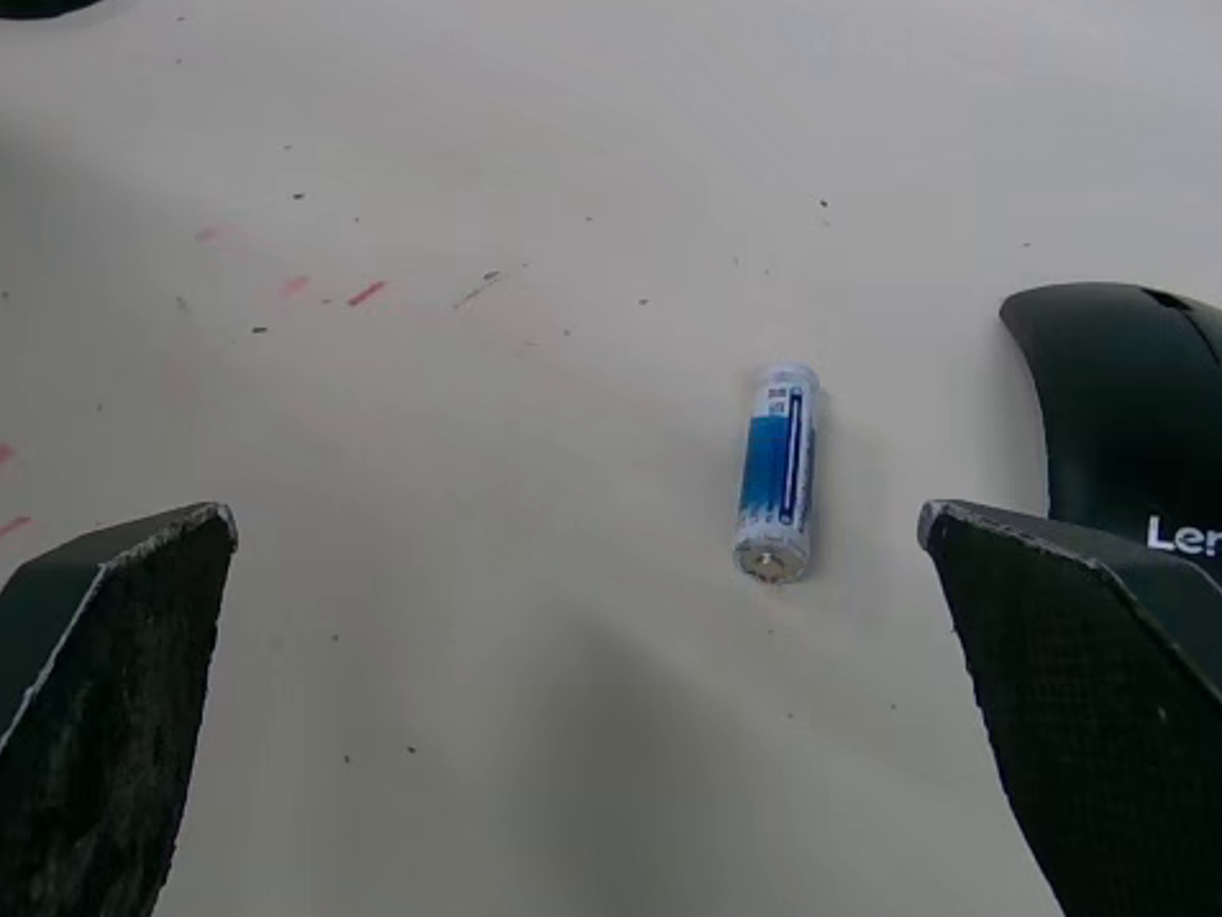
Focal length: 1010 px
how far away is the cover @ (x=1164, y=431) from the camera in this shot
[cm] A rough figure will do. 18
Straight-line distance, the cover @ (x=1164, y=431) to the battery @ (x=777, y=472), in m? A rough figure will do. 0.07
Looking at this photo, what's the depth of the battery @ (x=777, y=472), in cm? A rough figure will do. 19
